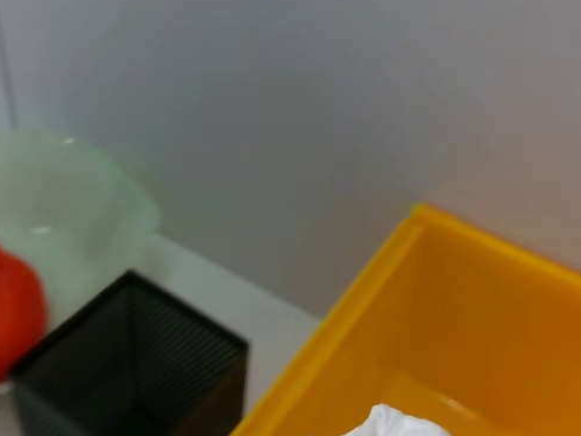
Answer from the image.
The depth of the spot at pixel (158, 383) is 36.4 centimetres.
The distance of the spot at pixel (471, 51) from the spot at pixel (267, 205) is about 16.1 centimetres.
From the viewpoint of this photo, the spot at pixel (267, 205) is 42.5 centimetres away.
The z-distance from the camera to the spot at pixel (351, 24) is 32.9 centimetres.
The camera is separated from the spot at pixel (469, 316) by 38.2 centimetres.
